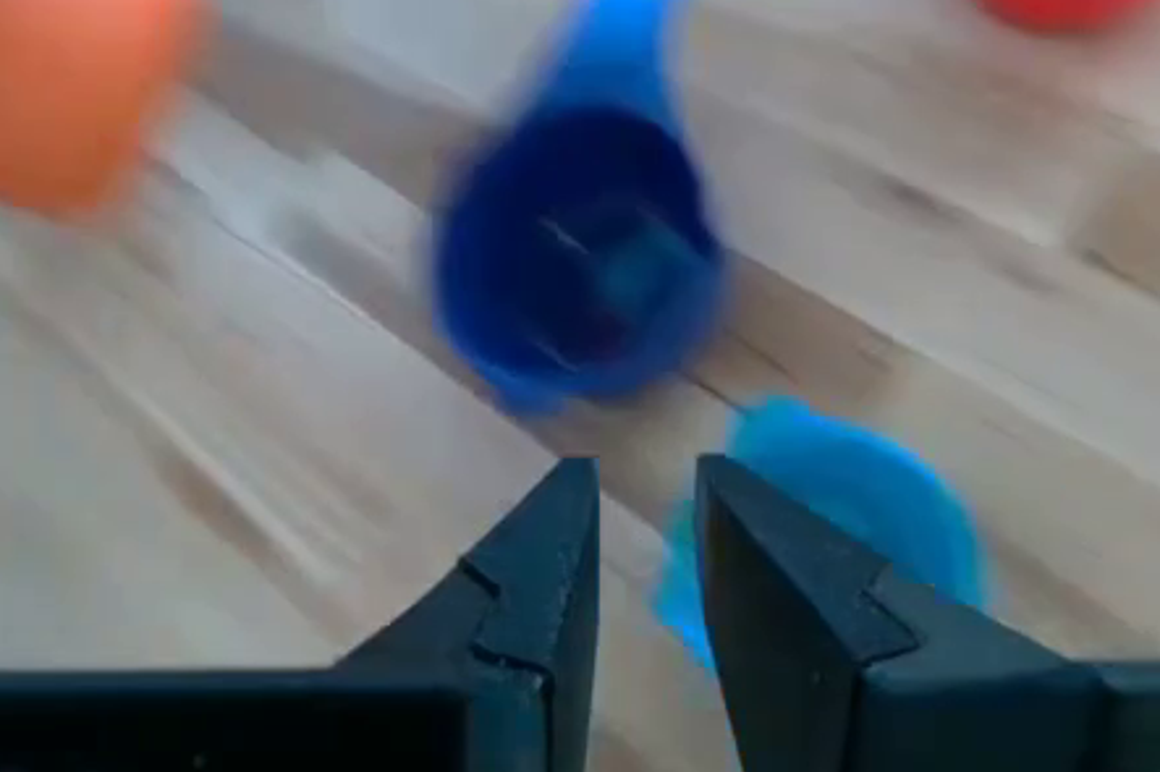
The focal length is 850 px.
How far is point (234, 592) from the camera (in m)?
0.32
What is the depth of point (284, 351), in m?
0.33
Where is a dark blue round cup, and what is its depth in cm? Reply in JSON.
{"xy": [577, 247], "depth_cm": 28.4}
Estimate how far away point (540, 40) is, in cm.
32.1
